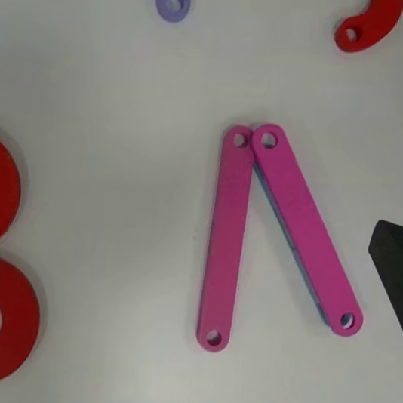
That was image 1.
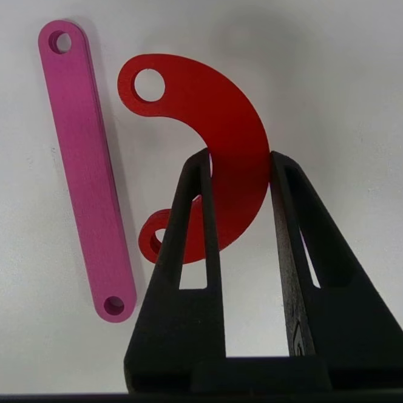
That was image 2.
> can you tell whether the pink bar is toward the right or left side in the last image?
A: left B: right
A
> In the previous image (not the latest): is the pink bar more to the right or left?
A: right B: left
A
